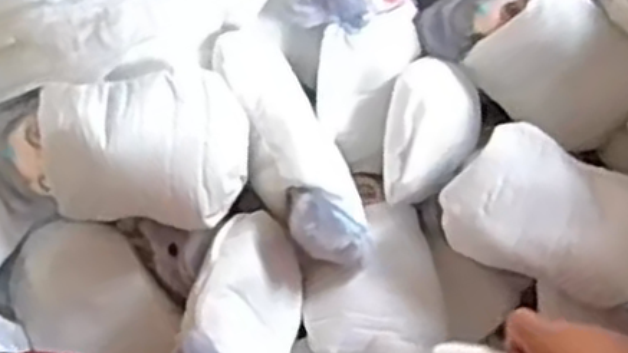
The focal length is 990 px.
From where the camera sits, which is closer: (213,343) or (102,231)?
(213,343)

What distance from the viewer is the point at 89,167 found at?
0.665m

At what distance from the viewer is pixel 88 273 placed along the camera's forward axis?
2.339 ft

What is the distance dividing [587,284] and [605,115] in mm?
155

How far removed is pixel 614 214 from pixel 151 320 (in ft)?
1.127

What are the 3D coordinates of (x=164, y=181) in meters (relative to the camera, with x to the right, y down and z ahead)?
(-0.101, 0.003, 0.664)

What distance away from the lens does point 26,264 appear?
28.58 inches

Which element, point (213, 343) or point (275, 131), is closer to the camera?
point (213, 343)

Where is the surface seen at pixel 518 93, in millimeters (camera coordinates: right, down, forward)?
(161, -65, 787)

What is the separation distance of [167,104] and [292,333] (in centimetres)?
19.2

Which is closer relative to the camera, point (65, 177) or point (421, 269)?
point (65, 177)

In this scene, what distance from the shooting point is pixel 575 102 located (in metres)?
0.774

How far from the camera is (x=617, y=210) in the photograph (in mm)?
729

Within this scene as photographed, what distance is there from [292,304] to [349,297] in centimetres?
4.3

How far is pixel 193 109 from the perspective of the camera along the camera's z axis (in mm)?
665

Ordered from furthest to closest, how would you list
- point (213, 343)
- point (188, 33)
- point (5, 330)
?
point (188, 33), point (5, 330), point (213, 343)

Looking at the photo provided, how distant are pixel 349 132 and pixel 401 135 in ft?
0.192

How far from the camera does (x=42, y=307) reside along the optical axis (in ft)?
2.330

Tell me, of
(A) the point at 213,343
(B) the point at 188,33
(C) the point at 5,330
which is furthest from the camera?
(B) the point at 188,33

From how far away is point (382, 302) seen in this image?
73.3 centimetres

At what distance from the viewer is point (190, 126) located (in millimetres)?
662

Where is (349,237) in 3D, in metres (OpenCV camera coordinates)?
(0.025, 0.042, 0.678)
